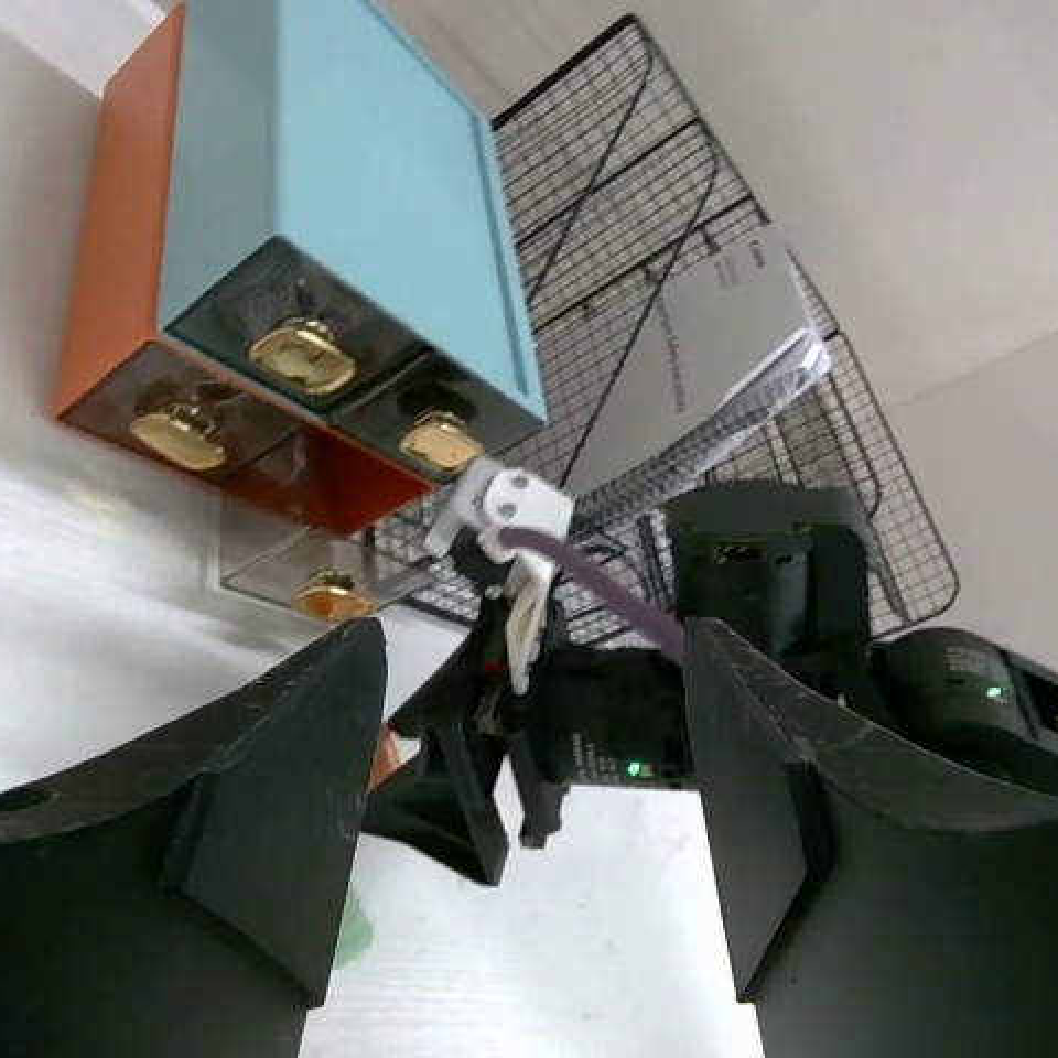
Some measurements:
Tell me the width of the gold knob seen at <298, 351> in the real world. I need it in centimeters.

Just about 3.5 cm.

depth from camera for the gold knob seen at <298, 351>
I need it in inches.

I'd estimate 13.0 in.

